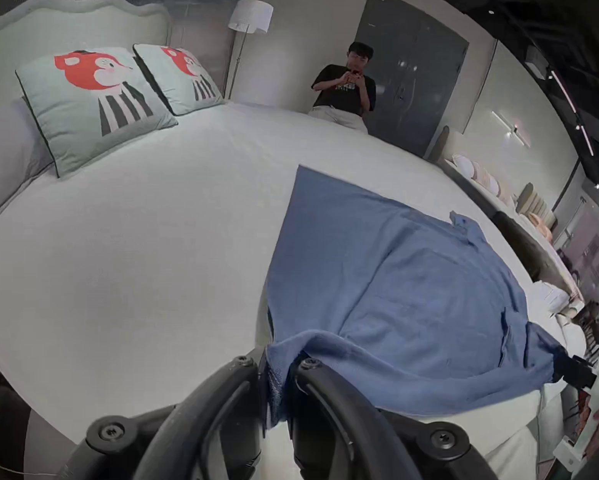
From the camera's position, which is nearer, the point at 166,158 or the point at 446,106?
the point at 166,158

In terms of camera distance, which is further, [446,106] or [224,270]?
[446,106]

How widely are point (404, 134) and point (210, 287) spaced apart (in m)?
3.233

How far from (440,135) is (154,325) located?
3530 millimetres

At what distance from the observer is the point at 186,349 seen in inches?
6.05

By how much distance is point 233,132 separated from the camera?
1.946 feet

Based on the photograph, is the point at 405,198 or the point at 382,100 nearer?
the point at 405,198

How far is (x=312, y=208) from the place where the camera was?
1.179ft

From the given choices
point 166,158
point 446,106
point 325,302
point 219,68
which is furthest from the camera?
point 446,106

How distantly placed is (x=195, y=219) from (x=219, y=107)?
35.38 inches

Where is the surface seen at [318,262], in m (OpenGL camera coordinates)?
(0.023, -0.027, -0.265)

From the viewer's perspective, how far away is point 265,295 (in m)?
0.219

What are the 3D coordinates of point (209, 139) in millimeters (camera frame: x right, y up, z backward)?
(-228, 268, -506)

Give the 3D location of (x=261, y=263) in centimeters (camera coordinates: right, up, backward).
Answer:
(-4.4, -2.7, -24.8)

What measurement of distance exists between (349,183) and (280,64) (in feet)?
8.248

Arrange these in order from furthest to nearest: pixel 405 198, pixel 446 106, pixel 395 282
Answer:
1. pixel 446 106
2. pixel 405 198
3. pixel 395 282

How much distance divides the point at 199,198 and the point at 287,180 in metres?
0.176

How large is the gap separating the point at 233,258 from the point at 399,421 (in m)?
0.223

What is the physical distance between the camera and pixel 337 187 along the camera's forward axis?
0.445 m

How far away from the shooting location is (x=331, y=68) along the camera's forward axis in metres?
1.472

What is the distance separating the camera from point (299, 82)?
7.195 ft

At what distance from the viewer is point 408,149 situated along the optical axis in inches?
107.93

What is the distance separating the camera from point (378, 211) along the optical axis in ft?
1.367
